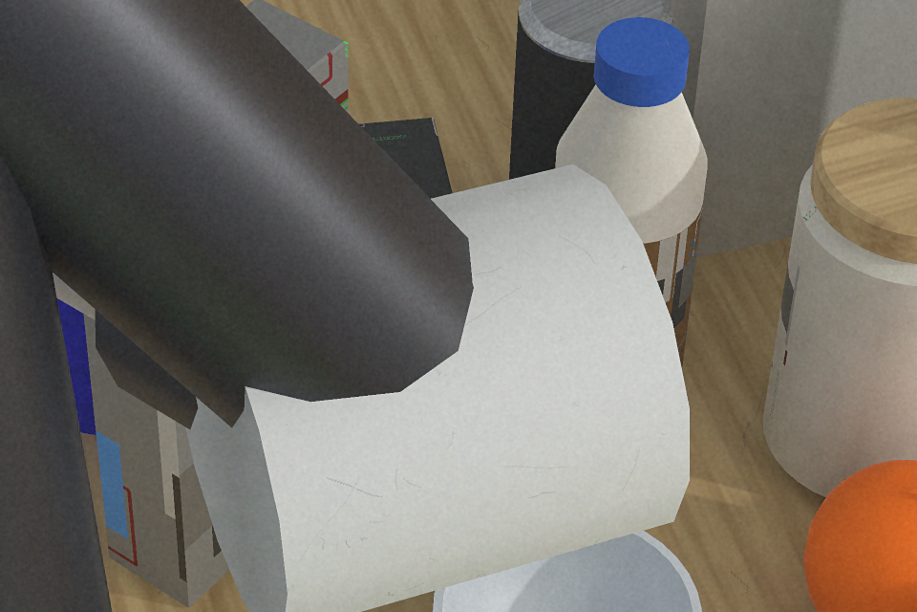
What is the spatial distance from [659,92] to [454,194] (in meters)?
0.29

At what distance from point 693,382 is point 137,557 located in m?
0.22

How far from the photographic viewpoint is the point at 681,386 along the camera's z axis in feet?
1.68

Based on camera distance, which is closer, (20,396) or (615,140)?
(20,396)

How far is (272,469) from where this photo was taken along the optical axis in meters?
0.49

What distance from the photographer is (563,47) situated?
0.86 meters

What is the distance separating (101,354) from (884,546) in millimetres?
328

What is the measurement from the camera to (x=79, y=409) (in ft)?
2.93

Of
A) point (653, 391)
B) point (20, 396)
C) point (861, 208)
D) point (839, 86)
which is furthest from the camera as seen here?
point (839, 86)

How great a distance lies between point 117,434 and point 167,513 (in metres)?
0.03

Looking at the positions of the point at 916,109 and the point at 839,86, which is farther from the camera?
the point at 839,86

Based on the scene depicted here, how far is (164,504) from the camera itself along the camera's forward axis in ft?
2.68

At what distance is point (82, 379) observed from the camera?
0.88 meters

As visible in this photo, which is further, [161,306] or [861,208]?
[861,208]

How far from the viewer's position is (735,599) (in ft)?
2.81

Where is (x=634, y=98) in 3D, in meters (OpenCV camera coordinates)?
(0.056, -0.066, 0.816)

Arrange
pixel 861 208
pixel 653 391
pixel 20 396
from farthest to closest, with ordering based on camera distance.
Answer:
pixel 861 208 → pixel 653 391 → pixel 20 396

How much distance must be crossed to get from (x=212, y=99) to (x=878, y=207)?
393 millimetres

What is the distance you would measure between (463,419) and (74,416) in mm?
75

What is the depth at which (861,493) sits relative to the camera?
81.6 cm

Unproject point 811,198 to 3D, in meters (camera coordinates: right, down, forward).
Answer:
(0.115, -0.035, 0.830)

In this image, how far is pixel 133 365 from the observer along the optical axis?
0.55 metres

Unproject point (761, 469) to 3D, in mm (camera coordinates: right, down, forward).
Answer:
(107, 58, 900)
